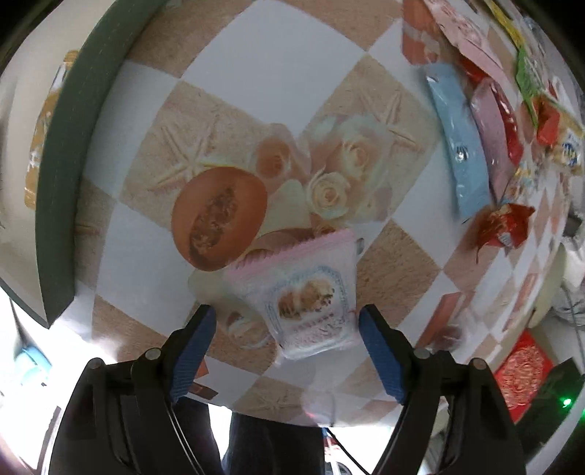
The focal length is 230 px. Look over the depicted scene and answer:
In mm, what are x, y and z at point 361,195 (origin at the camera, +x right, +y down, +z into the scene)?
(33, -23, 92)

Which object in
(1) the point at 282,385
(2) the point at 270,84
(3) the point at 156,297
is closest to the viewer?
(2) the point at 270,84

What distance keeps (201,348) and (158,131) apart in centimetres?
9.4

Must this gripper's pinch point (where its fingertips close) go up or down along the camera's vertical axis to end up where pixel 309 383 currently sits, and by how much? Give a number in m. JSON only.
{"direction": "down", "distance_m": 0.057}

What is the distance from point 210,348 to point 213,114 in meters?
0.116

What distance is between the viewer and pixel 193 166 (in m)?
0.079

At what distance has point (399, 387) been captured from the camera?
2.37 inches

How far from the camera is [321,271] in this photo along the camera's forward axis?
102 mm

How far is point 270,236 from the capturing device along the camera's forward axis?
94 mm

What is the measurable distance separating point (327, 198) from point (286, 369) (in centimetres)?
10.3

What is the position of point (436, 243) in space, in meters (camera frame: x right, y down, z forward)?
(0.084, -0.003, 0.106)

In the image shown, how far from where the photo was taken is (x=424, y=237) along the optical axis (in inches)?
4.07

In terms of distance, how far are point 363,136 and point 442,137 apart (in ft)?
0.162

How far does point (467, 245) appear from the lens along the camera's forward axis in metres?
0.111

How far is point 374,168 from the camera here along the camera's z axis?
0.088 meters

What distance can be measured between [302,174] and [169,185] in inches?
2.13

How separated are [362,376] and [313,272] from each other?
10.2 centimetres

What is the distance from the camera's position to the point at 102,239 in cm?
8.2

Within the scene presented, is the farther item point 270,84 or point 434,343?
point 434,343

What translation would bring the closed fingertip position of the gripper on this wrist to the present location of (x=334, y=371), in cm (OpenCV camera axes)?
(3.2, 4.8, 0.2)

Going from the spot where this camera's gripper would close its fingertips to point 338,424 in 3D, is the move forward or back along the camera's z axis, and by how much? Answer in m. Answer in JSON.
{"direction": "forward", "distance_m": 0.046}

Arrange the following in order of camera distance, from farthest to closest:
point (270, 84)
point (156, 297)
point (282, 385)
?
point (282, 385) > point (156, 297) > point (270, 84)

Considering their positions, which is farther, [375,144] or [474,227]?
[474,227]

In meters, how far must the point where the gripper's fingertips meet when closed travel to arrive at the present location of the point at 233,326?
0.035

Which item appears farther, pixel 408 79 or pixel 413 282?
pixel 413 282

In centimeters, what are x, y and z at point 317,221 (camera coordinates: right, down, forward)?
(1.3, -1.1, 9.4)

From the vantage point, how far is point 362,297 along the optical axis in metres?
0.112
